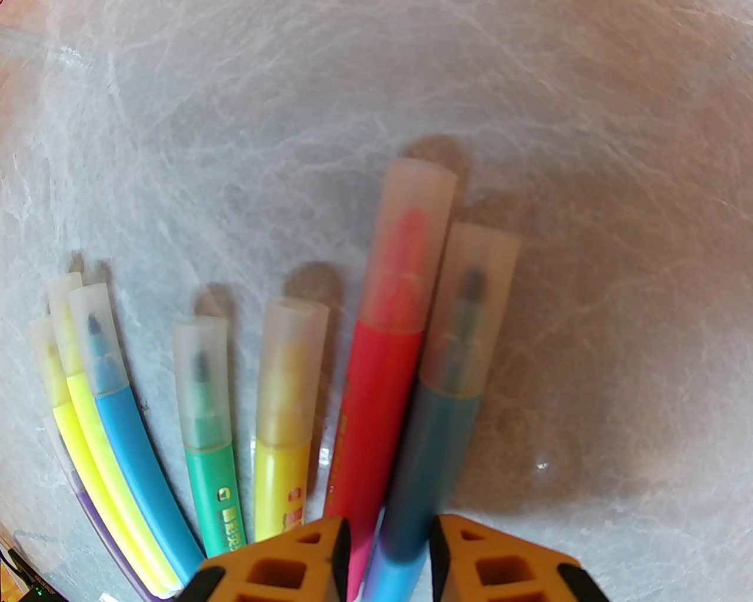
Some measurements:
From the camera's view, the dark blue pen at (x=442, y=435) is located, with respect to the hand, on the right.
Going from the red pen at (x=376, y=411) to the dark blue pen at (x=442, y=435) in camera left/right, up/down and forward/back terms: 1.4 centimeters right, 0.5 centimeters down and 0.3 centimeters back.
